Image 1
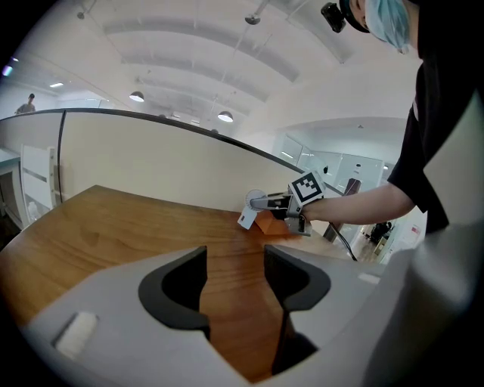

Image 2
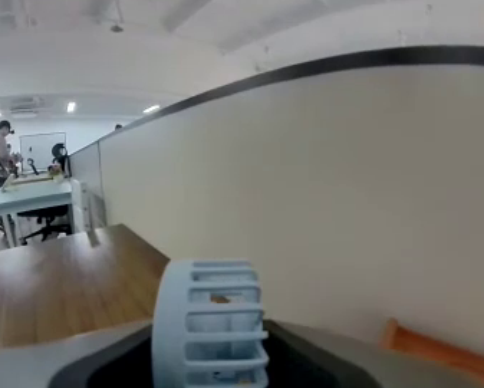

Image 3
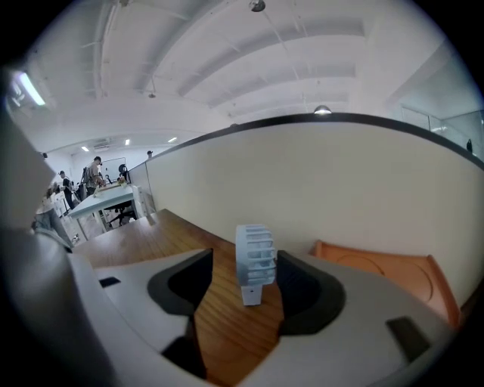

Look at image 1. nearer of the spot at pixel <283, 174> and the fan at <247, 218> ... the fan at <247, 218>
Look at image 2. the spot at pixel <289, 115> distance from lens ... 7.2 inches
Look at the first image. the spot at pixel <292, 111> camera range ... 94.2 inches
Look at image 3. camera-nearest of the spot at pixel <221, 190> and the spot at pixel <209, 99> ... the spot at pixel <221, 190>
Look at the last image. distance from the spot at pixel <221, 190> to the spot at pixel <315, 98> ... 206.6 inches
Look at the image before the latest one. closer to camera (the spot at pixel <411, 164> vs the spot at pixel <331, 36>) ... the spot at pixel <411, 164>
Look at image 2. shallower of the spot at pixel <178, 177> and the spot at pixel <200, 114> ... the spot at pixel <200, 114>
